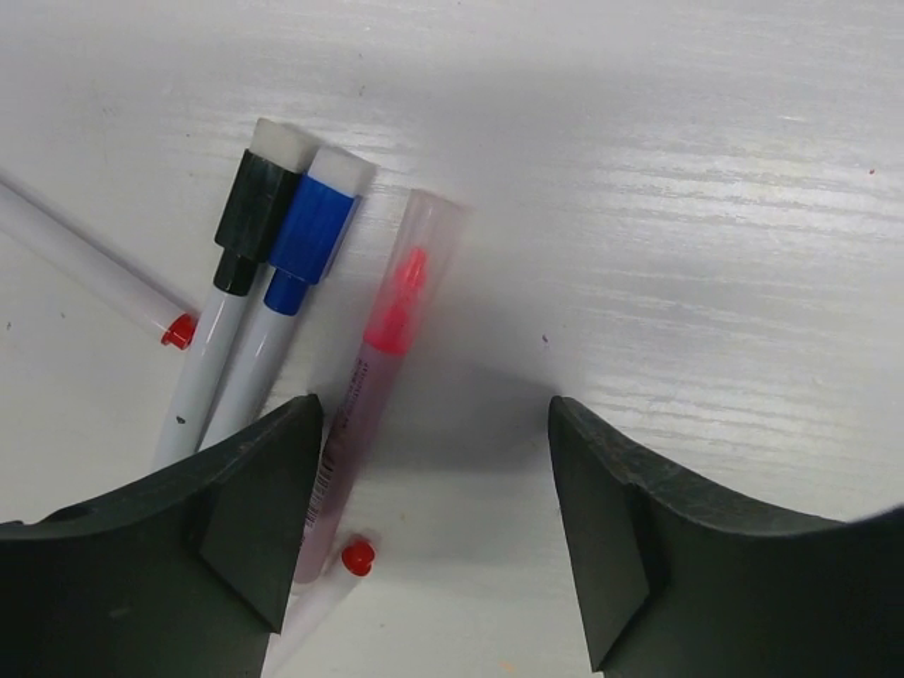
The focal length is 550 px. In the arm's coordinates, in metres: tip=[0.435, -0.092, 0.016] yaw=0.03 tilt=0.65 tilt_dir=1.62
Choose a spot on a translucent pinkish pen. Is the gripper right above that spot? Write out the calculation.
Translucent pinkish pen: pixel (434, 219)
Going straight down, the gripper lands at: (434, 407)
Error right in the image ~ 0.001 m
Error up in the image ~ 0.050 m
Image right, in the arm's axes = (cos(yaw), sin(yaw)) = (cos(0.03), sin(0.03)) = (1.000, 0.030)
Image up, in the arm's axes = (-sin(yaw), cos(yaw)) = (-0.030, 1.000)
Move = error right * image right + error up * image up = 0.001 * (1.000, 0.030) + 0.050 * (-0.030, 1.000) = (-0.001, 0.050) m
Goal = tip + move = (0.435, -0.092) + (-0.001, 0.050) = (0.434, -0.042) m
Distance to move = sqrt((-0.001)**2 + 0.050**2) = 0.050 m
Lined up (within 0.02 m)? 0.050 >= 0.02, so no
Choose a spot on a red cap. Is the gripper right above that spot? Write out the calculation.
Red cap: pixel (359, 554)
Going straight down, the gripper lands at: (434, 407)
Error right in the image ~ -0.023 m
Error up in the image ~ -0.045 m
Image right, in the arm's axes = (cos(yaw), sin(yaw)) = (cos(0.03), sin(0.03)) = (1.000, 0.030)
Image up, in the arm's axes = (-sin(yaw), cos(yaw)) = (-0.030, 1.000)
Move = error right * image right + error up * image up = -0.023 * (1.000, 0.030) + (-0.045) * (-0.030, 1.000) = (-0.022, -0.046) m
Goal = tip + move = (0.435, -0.092) + (-0.022, -0.046) = (0.413, -0.138) m
Distance to move = sqrt((-0.022)**2 + (-0.046)**2) = 0.051 m
Lined up (within 0.02 m)? 0.051 >= 0.02, so no
